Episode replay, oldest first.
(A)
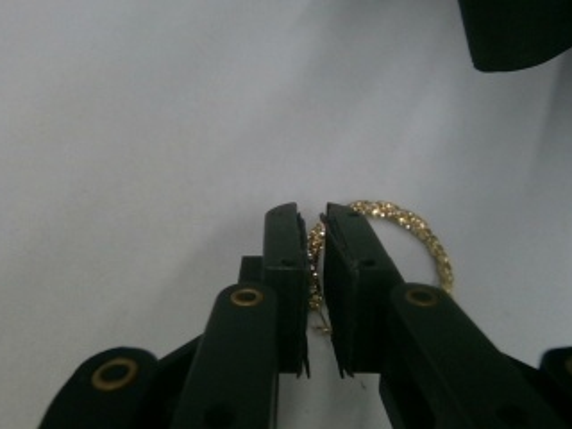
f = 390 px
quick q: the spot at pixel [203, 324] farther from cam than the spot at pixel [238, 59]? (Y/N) N
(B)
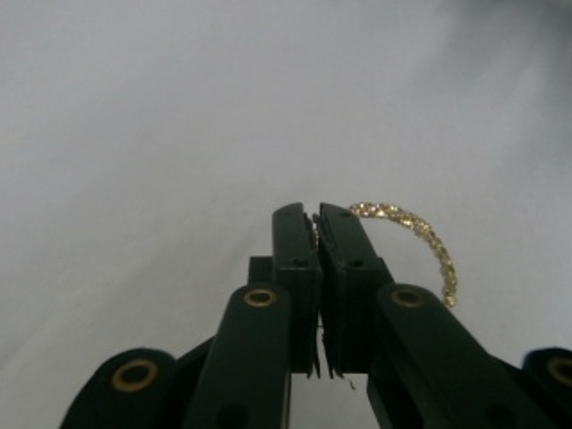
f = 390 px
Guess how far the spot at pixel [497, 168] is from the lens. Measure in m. 0.179
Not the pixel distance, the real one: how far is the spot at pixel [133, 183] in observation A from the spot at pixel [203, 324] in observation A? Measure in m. 0.049
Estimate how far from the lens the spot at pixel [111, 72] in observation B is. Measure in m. 0.184
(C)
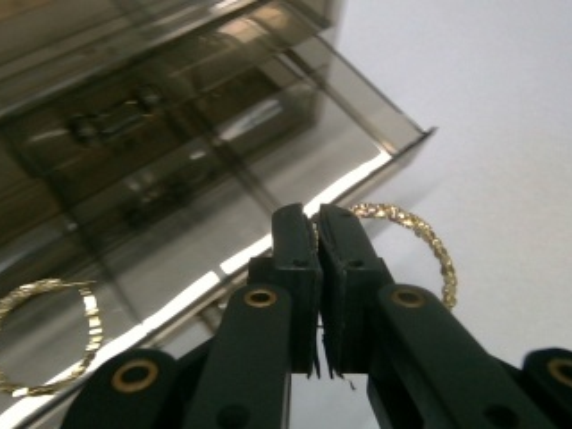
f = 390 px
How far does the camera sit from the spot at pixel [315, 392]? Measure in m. 0.180
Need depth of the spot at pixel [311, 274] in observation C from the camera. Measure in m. 0.079
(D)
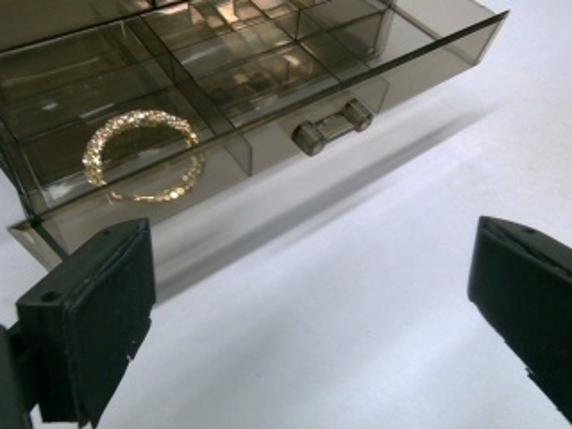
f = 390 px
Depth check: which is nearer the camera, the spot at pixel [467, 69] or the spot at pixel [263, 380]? spot at pixel [263, 380]
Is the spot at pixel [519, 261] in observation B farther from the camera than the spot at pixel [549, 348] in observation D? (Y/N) Y
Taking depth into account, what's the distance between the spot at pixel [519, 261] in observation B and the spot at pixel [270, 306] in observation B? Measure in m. 0.133
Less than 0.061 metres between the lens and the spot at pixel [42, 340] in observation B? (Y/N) N
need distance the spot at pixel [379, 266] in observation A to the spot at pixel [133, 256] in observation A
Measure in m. 0.072
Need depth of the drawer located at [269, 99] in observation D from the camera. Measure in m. 0.237
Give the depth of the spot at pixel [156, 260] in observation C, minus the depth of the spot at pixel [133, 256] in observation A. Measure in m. 0.093
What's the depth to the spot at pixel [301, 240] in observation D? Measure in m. 0.182
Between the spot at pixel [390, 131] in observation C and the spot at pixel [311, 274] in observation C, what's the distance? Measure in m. 0.200
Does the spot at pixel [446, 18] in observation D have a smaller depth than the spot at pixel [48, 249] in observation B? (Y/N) N
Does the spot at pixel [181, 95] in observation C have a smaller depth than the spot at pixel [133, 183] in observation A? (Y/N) N
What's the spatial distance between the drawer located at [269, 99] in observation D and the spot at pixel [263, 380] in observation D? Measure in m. 0.162
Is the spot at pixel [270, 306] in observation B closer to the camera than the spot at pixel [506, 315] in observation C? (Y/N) Y
